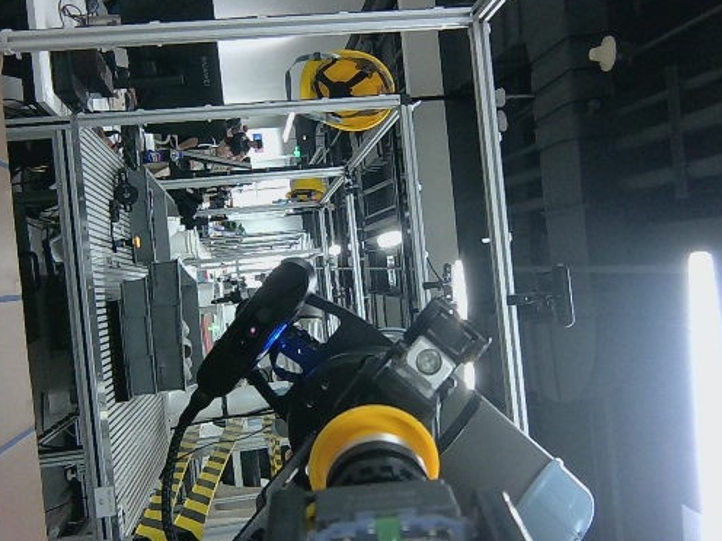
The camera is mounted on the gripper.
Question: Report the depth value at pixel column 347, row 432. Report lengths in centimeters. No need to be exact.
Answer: around 19cm

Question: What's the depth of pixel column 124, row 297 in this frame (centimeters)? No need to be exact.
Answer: around 198cm

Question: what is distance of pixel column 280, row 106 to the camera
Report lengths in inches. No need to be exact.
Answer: around 72in

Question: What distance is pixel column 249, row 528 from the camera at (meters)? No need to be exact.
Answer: around 0.28m

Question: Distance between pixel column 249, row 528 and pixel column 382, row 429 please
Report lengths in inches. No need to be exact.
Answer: around 5in

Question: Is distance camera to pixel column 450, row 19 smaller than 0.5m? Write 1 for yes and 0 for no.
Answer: 0

